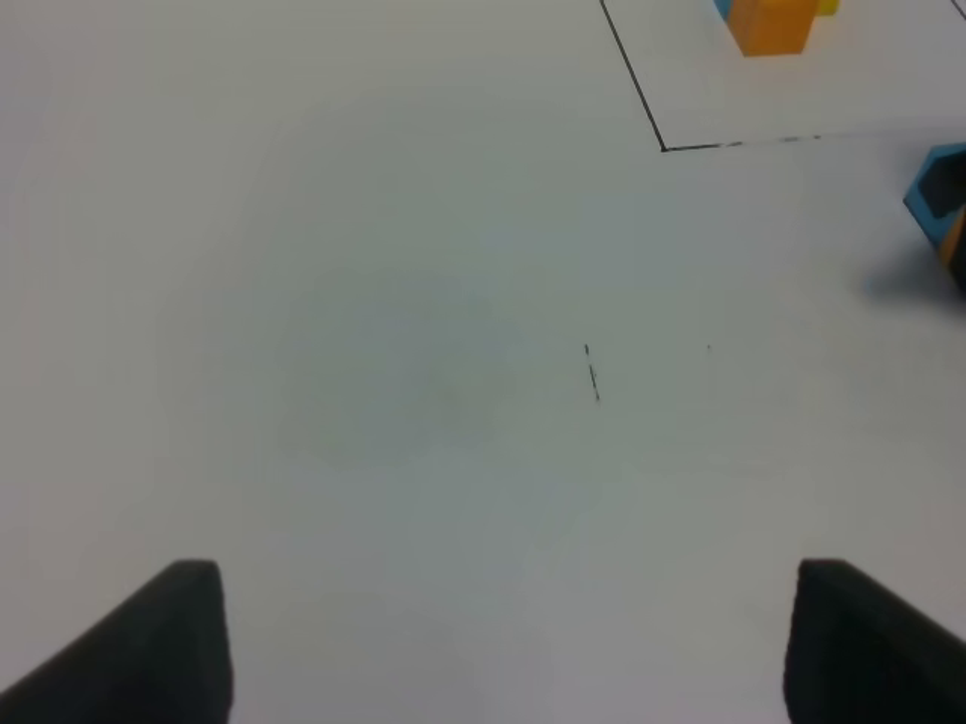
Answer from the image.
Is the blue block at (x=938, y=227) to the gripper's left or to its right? right
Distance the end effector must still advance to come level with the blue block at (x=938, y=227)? 14.8 inches
